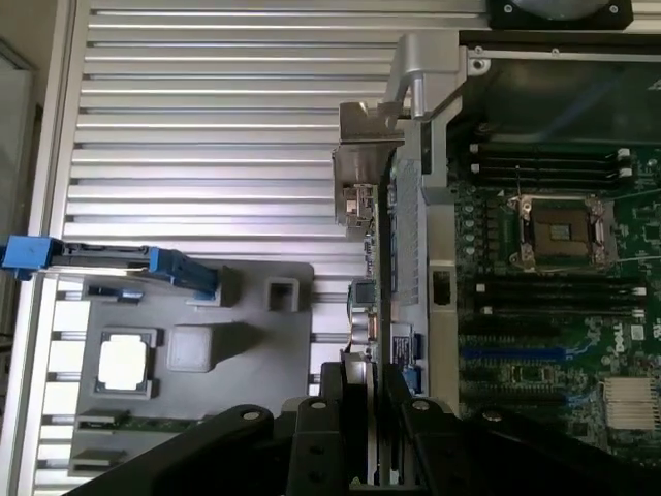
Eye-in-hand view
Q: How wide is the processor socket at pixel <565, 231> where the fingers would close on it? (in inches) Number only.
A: 3.5
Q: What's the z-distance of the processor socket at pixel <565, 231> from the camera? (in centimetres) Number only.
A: 39.1
